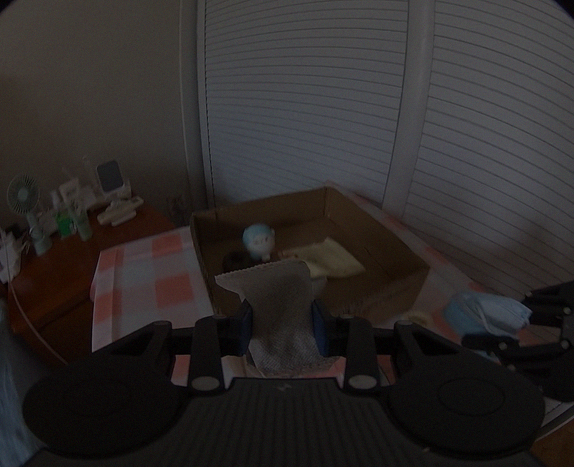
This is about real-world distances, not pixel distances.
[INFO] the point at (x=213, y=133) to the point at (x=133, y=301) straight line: 73.5 cm
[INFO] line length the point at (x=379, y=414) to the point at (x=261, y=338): 9.0 cm
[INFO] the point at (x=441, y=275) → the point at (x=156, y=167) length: 94.9 cm
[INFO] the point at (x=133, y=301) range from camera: 33.4 cm
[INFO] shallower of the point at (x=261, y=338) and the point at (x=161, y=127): The point at (x=261, y=338)
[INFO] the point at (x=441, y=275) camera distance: 38.2 cm
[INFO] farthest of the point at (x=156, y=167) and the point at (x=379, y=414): The point at (x=156, y=167)
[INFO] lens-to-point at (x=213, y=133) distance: 89.4 cm
